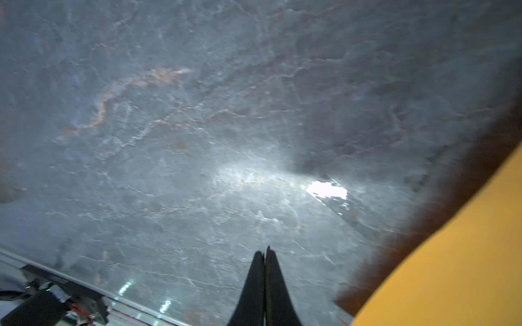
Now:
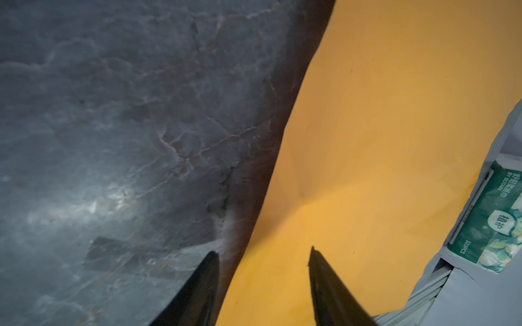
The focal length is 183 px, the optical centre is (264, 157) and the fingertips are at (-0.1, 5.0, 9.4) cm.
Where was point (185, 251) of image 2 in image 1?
[372, 209]
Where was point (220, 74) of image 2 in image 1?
[466, 56]
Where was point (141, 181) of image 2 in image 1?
[364, 141]
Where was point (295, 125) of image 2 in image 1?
out of view
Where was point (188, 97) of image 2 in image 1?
[426, 78]
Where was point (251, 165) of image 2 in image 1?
[468, 148]
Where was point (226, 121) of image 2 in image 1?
[456, 100]
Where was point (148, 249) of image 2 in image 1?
[348, 195]
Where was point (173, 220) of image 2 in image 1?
[373, 178]
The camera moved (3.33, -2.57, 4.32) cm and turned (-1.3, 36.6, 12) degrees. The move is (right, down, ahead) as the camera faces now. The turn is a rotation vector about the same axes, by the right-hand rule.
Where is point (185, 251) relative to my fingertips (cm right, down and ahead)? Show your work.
Same point in image 1: (372, 209)
Lens distortion: small
Corrected for the turn = (372, 209) rotated by (1.3, -36.6, -12) degrees = (252, 189)
Shift in x = 252 − 185 = 67 px
Pixels from centre = 252 − 264 = -12 px
Depth = (focal length × move right − pixels from centre × move ahead) ÷ shift = (183 × 3.33 − (-12) × 4.32) ÷ 67 = (609.39 − (-51.84)) ÷ 67 = 661.23 ÷ 67 = 9.9 cm
Right of the camera ≈ -4.2 cm
Down from the camera ≈ 4.8 cm
From the fingertips = (right, down, depth) − fingertips = (-4.2, 4.8, 9.9) − (-0.1, 5.0, 9.4) = (-4.1, -0.2, 0.5) cm
Would the fingertips close on that exact spot? maybe
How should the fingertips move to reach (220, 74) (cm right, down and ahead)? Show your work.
Same point in image 1: (466, 56)
Lens distortion: small
Corrected for the turn = (466, 56) rotated by (1.3, -36.6, -12) degrees = (286, 64)
Shift in x = 286 − 220 = 66 px
Pixels from centre = 286 − 264 = 22 px
Depth = (focal length × move right − pixels from centre × move ahead) ÷ shift = (183 × 3.33 − 22 × 4.32) ÷ 66 = (609.39 − 95.04) ÷ 66 = 514.35 ÷ 66 = 7.8 cm
Right of the camera ≈ -1.9 cm
Down from the camera ≈ -3.3 cm
From the fingertips = (right, down, depth) − fingertips = (-1.9, -3.3, 7.8) − (-0.1, 5.0, 9.4) = (-1.8, -8.3, -1.6) cm
Would the fingertips close on that exact spot? no
